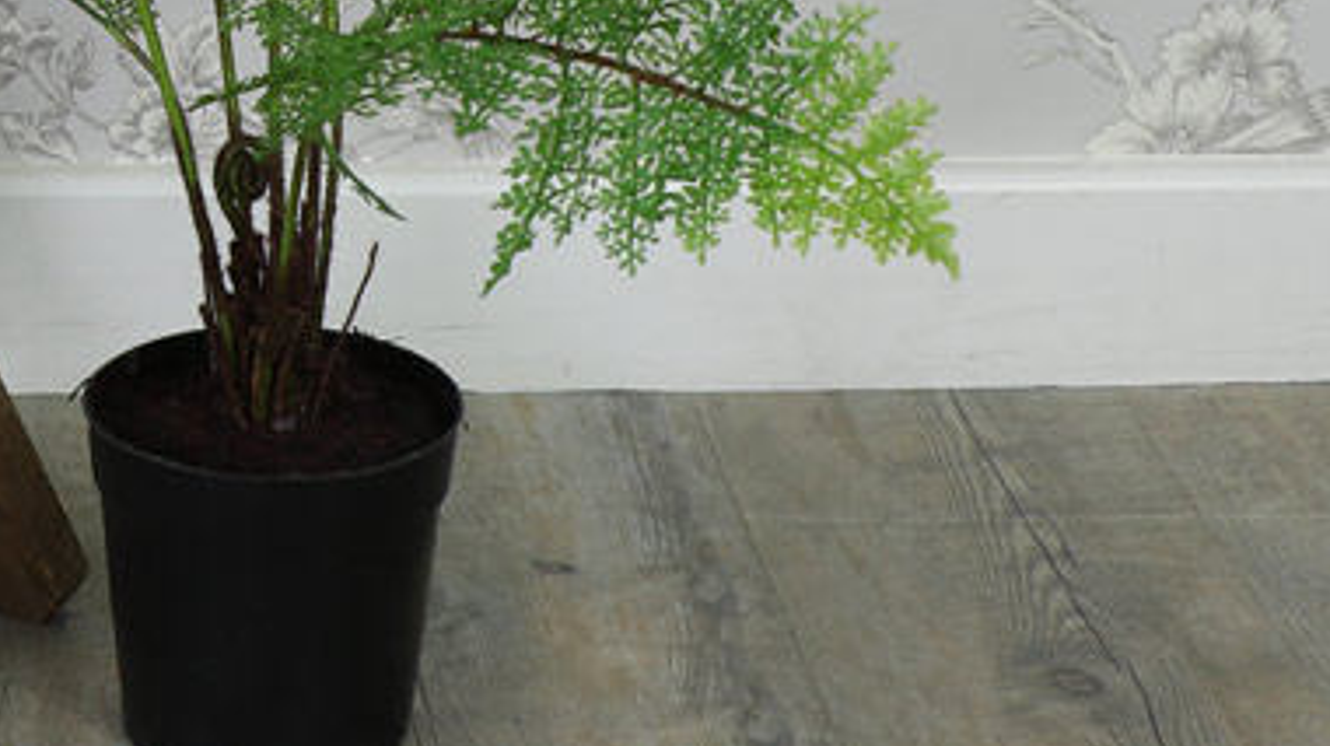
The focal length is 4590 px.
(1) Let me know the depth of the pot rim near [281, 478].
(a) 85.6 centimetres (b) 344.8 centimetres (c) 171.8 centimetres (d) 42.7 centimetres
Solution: c
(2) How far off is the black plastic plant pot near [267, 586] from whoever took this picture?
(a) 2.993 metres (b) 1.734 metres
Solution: b
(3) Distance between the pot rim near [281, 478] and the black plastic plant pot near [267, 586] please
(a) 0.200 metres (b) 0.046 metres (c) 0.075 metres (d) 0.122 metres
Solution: b
